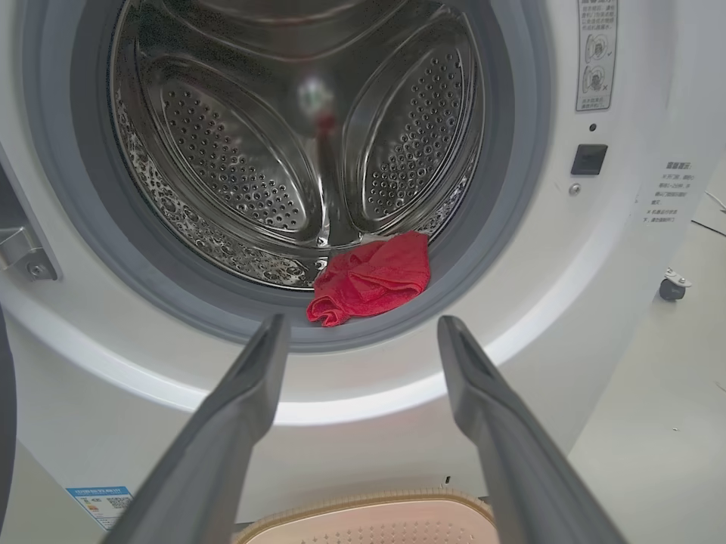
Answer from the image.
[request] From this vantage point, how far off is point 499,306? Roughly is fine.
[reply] about 31 centimeters
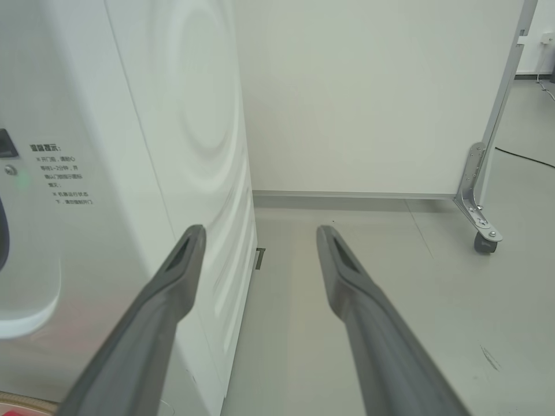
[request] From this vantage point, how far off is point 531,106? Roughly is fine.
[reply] about 193 centimeters
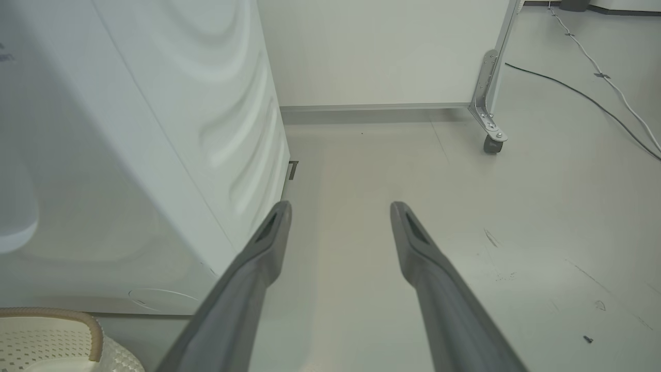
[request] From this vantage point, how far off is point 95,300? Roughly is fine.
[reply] about 39 centimeters
